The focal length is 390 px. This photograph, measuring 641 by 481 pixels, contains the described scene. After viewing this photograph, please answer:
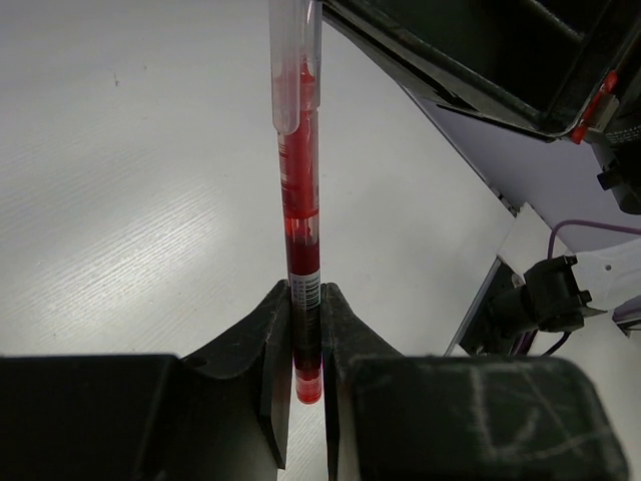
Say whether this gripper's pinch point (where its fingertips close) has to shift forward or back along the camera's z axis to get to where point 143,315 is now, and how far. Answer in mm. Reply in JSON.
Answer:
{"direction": "forward", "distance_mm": 203}

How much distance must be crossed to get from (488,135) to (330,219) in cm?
42.1

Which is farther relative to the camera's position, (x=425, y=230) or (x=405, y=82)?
(x=425, y=230)

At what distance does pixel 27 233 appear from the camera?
332 mm

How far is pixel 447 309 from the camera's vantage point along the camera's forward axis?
1.801ft

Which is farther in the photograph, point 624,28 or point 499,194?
point 499,194

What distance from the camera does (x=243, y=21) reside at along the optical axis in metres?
0.58

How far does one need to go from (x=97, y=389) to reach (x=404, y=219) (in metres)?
0.57

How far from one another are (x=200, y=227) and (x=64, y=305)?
0.14m

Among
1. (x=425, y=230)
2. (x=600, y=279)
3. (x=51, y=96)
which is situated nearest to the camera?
(x=51, y=96)

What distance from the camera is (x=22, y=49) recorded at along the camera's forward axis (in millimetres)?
396

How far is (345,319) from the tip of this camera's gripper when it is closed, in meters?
0.05

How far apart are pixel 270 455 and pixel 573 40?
0.422ft

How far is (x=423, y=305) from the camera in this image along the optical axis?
0.53 metres

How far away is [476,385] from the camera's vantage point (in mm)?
32

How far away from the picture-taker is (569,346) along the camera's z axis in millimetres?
649

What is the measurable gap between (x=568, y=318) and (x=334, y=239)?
29.8 centimetres

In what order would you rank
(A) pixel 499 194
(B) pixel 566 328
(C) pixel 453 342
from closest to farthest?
(B) pixel 566 328 < (C) pixel 453 342 < (A) pixel 499 194

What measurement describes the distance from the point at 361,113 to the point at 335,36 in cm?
16.8

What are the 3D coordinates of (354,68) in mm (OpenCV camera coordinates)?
(53, -307, 675)

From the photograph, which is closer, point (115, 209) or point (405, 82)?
point (405, 82)

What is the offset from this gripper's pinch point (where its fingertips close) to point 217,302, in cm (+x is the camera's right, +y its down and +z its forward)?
(-10.0, 4.0, 24.2)

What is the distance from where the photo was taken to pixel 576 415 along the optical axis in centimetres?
3.0

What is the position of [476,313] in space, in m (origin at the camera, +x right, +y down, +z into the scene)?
(0.222, 0.097, 0.569)

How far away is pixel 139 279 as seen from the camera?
1.190ft

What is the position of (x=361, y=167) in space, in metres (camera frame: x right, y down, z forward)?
(0.056, -0.116, 0.580)

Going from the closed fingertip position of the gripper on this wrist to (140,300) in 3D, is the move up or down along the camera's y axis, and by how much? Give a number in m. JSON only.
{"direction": "down", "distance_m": 0.033}
